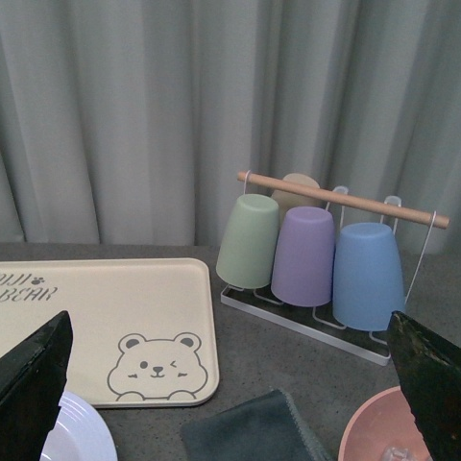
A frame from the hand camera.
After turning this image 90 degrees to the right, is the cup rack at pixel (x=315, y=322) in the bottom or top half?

bottom

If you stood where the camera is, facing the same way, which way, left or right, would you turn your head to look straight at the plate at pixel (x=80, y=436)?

left

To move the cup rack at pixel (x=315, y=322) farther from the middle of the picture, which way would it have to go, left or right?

right

